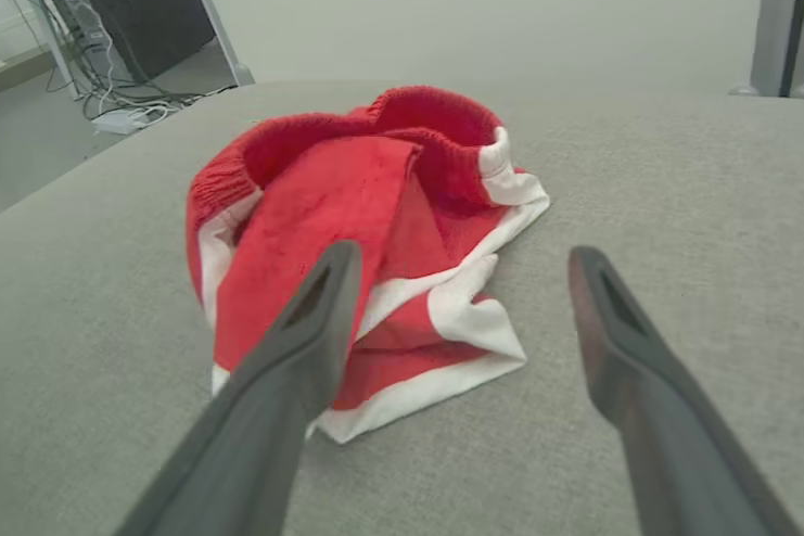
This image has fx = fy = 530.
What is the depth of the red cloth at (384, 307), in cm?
23.4
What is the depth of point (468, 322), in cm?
19.6
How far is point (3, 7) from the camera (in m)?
2.40
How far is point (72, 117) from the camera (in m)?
1.97
